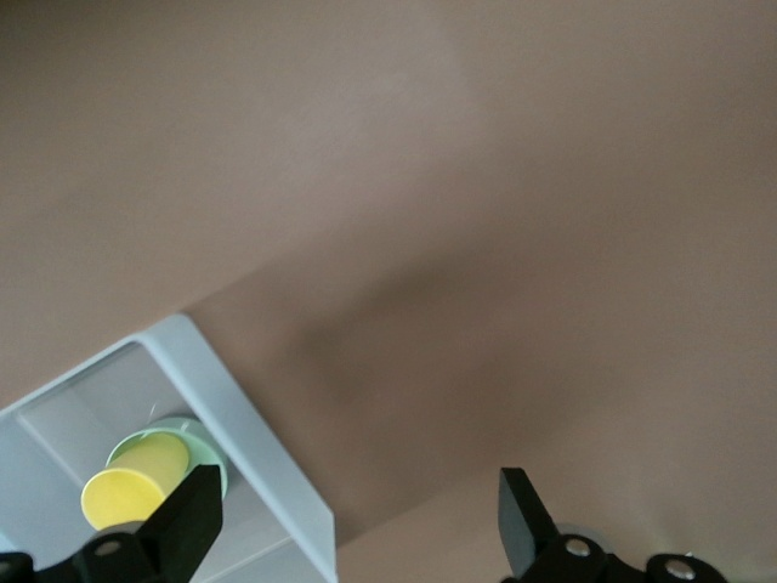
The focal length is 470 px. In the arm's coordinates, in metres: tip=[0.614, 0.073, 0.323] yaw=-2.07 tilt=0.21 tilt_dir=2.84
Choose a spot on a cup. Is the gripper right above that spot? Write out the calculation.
Cup: at (131, 484)
Going straight down, the gripper lands at: (368, 265)
Gap right in the image ~ -0.206 m
Gap up in the image ~ -0.158 m
Image right, in the arm's axes = (cos(yaw), sin(yaw)) = (cos(-2.07), sin(-2.07)) = (-0.479, -0.878)
Image up, in the arm's axes = (-sin(yaw), cos(yaw)) = (0.878, -0.479)
Move = gap right * image right + gap up * image up = -0.206 * (-0.479, -0.878) + (-0.158) * (0.878, -0.479) = (-0.040, 0.257) m
New position = tip + move = (0.614, 0.073) + (-0.040, 0.257) = (0.574, 0.330) m
Distance to move = sqrt((-0.040)**2 + 0.257**2) = 0.260 m
Lined up (within 0.02 m)? 0.260 >= 0.02, so no
